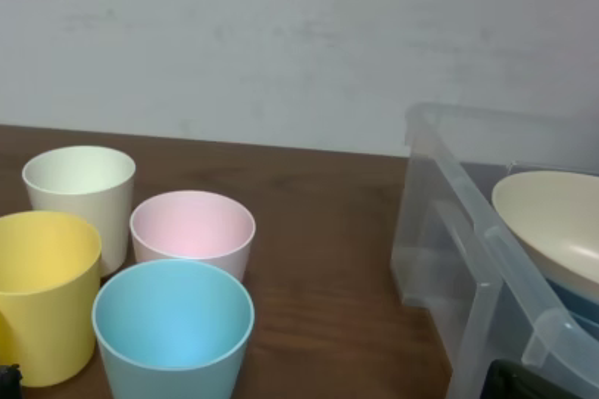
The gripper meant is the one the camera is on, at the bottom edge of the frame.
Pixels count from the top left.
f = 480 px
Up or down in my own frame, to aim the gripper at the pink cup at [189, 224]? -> Down.
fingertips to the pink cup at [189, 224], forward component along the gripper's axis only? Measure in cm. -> About 22.8 cm.
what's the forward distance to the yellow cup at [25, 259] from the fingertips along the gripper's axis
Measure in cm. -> About 18.4 cm.
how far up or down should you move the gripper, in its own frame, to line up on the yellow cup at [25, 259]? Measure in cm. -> Down 8.1 cm.
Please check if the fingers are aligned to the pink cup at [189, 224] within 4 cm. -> Nope.
